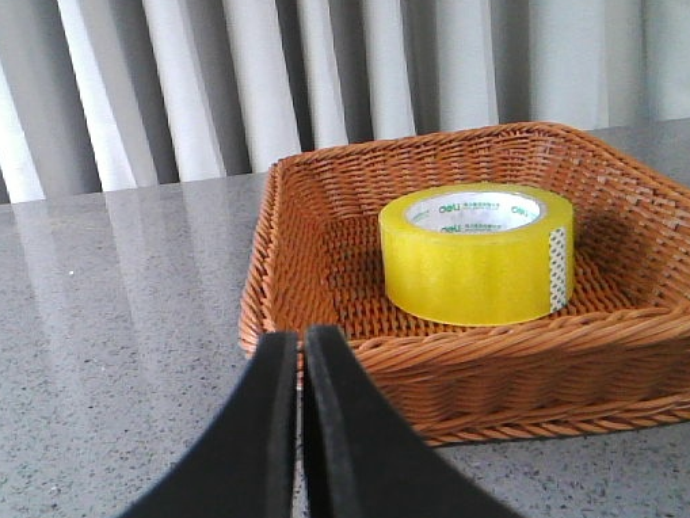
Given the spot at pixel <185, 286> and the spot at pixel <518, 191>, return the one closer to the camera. spot at pixel <518, 191>
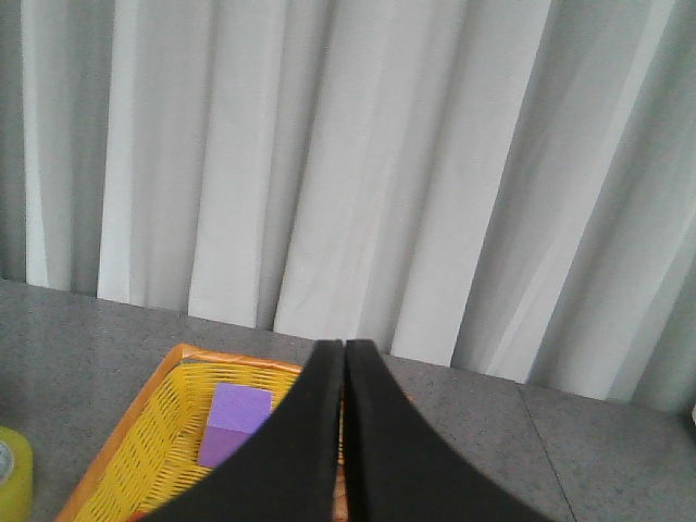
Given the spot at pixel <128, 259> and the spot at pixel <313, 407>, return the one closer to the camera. spot at pixel <313, 407>
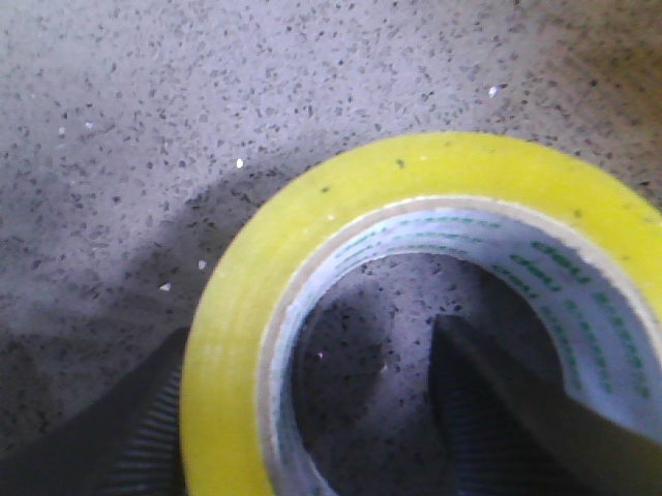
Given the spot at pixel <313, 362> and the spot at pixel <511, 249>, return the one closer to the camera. spot at pixel <511, 249>
